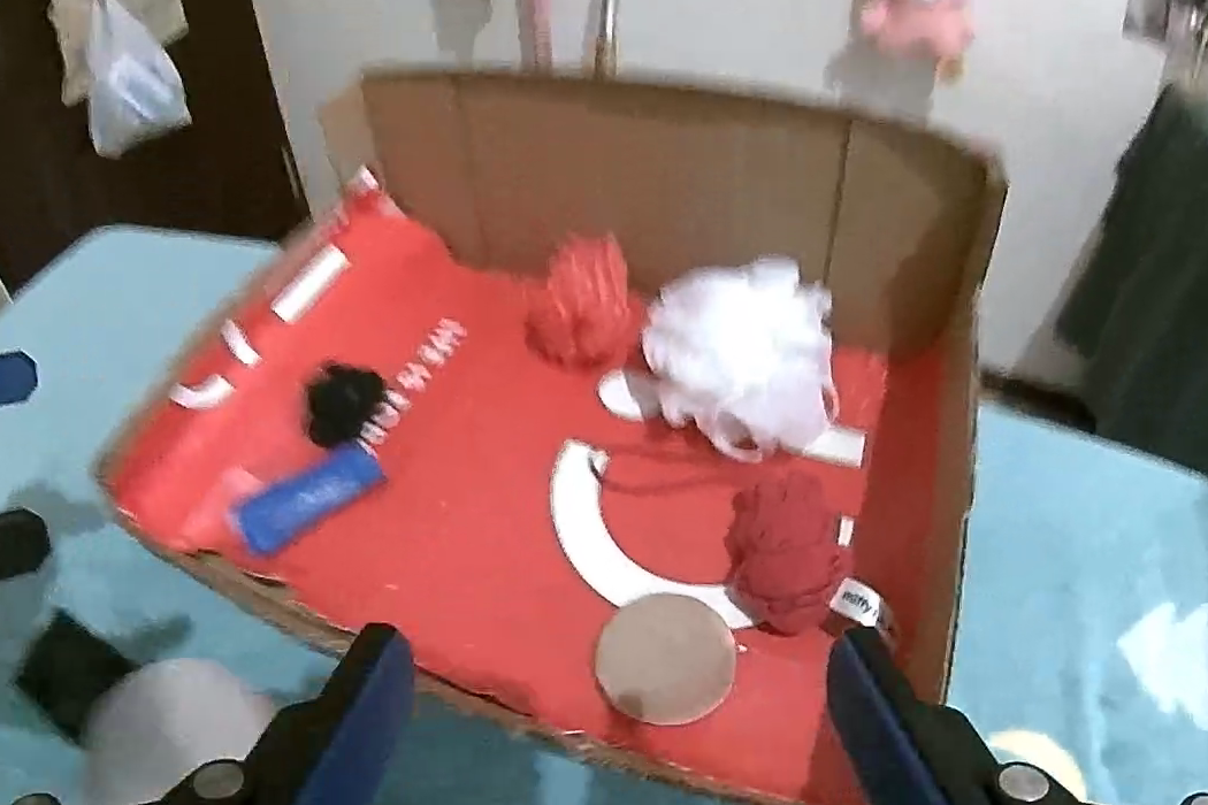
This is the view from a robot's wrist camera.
Does dragging the red plush rightward take it away from the middle of the image? yes
Would the red plush be cut away before the middle if you cropped the photo bit by bit from its right side? yes
